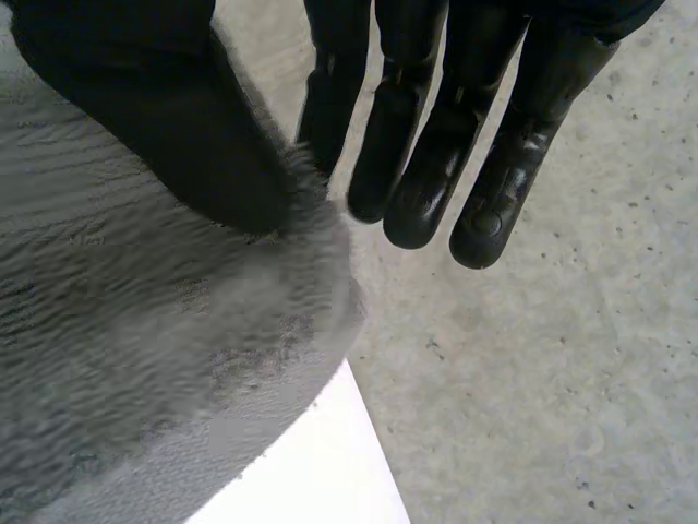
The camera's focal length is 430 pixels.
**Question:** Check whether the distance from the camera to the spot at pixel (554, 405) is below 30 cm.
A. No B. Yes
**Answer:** A. No

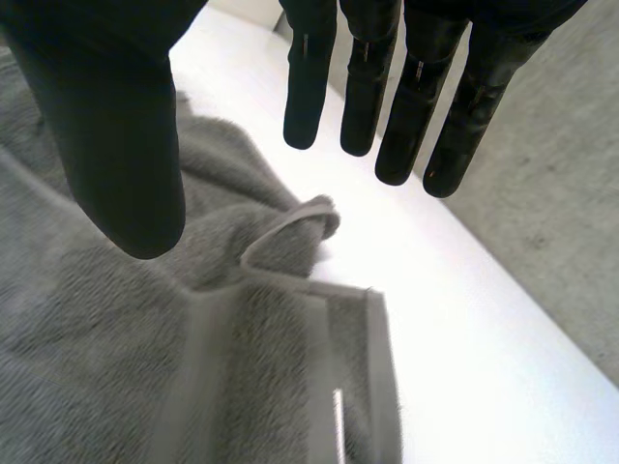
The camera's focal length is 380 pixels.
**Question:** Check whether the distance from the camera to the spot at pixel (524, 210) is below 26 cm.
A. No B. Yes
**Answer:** A. No

